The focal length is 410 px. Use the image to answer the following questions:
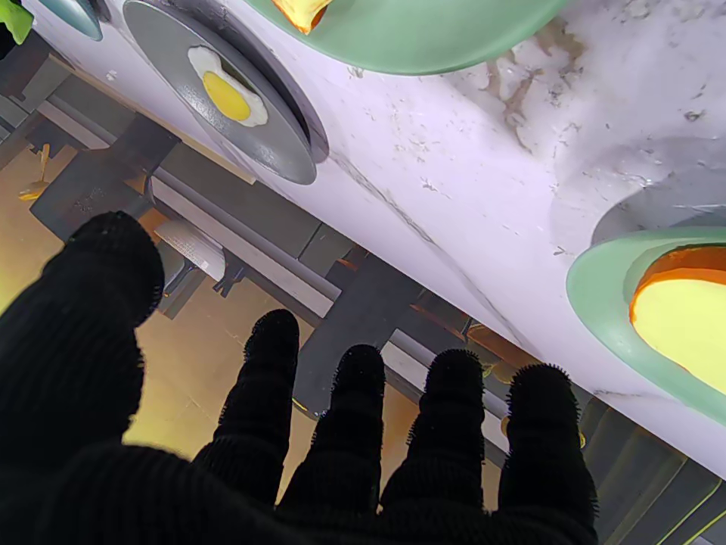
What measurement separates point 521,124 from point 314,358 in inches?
17.07

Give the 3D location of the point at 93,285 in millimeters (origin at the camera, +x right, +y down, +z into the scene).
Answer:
(-45, 2, 65)

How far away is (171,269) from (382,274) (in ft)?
1.112

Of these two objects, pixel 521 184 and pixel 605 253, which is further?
pixel 521 184

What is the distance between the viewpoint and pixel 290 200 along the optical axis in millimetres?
604

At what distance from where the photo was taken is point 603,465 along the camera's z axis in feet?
1.397

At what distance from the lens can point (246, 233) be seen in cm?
62.6

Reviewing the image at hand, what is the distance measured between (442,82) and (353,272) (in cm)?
39.7

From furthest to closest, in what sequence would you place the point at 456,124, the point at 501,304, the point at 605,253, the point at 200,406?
the point at 200,406 → the point at 501,304 → the point at 456,124 → the point at 605,253

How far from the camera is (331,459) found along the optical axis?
11.0cm

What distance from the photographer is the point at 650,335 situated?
0.205 meters

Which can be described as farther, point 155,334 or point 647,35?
point 155,334

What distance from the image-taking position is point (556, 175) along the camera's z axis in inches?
7.25

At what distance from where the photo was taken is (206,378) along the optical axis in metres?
0.570

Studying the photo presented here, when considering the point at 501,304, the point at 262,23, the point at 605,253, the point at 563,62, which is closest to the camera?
the point at 563,62

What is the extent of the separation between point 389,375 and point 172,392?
12.36 inches

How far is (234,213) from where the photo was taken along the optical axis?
25.25 inches

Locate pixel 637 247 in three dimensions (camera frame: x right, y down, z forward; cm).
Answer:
(10.0, -0.9, 16.0)

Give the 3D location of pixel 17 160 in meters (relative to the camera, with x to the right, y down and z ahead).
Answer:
(-0.678, -0.220, 0.759)

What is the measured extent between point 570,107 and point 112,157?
0.799m

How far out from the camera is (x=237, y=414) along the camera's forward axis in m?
0.112

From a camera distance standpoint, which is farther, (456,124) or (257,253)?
(257,253)

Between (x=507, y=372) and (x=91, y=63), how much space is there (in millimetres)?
830
